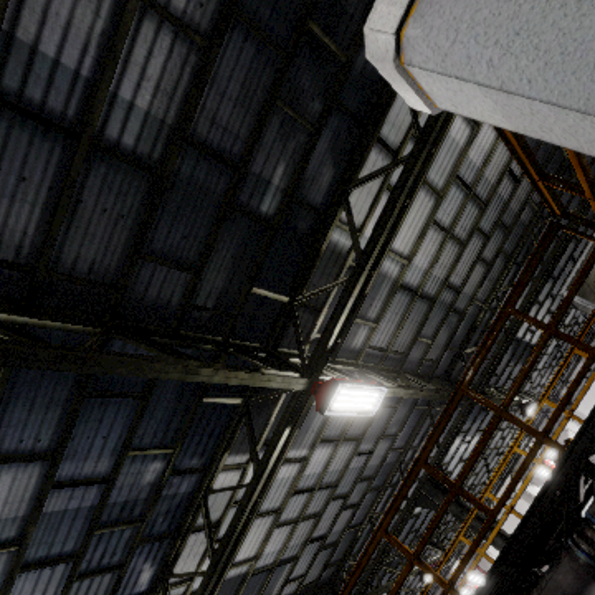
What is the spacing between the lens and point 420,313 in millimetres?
12163

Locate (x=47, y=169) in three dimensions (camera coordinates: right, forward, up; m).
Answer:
(-2.38, 5.76, 1.16)

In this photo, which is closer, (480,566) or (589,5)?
(589,5)

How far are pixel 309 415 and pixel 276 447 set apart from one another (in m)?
2.55

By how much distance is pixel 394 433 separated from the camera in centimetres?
1412

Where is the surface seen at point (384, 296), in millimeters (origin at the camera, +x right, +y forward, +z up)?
(1819, 10805, -51)

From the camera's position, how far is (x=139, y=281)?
272 inches

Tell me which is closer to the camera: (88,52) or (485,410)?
(88,52)

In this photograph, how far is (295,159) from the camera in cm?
780

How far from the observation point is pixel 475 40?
7.48ft

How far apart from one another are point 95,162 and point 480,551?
8.45 m

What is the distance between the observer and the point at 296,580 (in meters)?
13.8

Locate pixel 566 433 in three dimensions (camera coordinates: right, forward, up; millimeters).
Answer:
(14090, 25442, -7129)

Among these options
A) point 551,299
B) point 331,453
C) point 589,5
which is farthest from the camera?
point 551,299

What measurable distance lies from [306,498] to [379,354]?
156 inches

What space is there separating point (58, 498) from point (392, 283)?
6972 mm

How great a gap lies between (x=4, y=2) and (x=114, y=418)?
185 inches

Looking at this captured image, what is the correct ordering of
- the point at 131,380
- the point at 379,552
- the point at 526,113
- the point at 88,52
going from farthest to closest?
the point at 379,552, the point at 131,380, the point at 88,52, the point at 526,113

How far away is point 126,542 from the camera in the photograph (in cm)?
862

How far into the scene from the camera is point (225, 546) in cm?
865

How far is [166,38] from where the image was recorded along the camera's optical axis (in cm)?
605

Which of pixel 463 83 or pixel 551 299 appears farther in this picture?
pixel 551 299

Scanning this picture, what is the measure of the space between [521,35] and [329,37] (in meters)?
5.70
